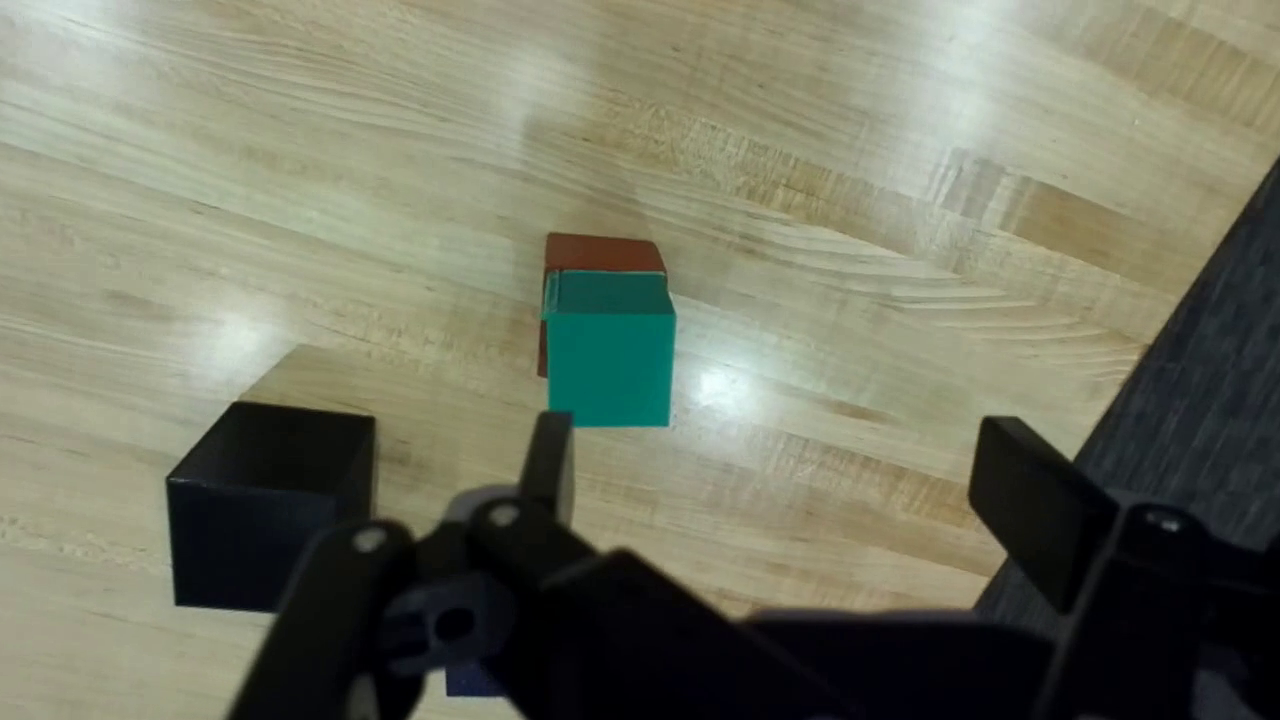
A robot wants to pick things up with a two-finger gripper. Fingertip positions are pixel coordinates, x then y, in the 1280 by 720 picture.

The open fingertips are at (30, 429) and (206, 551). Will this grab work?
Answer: No

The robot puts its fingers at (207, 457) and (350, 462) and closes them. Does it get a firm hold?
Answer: No

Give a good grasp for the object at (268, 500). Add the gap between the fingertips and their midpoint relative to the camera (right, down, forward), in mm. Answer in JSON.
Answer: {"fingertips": [[185, 417], [328, 557]], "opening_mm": 90, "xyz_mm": [-171, 58, 330]}

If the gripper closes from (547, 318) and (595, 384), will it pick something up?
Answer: No

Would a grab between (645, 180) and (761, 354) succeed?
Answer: No

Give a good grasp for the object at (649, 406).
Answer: [[520, 344], [695, 335]]

